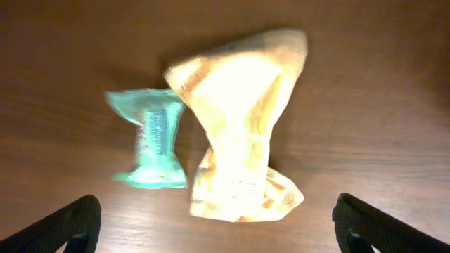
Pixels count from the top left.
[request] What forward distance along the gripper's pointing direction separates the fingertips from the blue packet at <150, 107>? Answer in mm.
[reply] 155 millimeters.
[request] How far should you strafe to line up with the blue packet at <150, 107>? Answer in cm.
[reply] Left by 7.9 centimeters.
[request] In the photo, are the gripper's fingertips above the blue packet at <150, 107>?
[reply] No.
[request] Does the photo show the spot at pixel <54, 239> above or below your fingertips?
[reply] Below.
